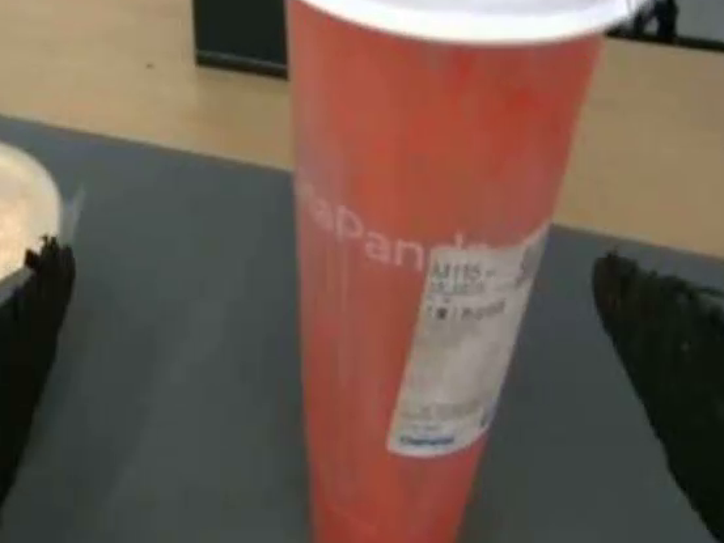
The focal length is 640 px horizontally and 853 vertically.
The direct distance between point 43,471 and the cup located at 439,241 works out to 200 mm.
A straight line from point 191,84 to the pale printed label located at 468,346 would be 387 mm long.
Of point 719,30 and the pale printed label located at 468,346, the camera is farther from point 719,30.
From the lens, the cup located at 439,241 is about 153 mm away.
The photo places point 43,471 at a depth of 259 mm.
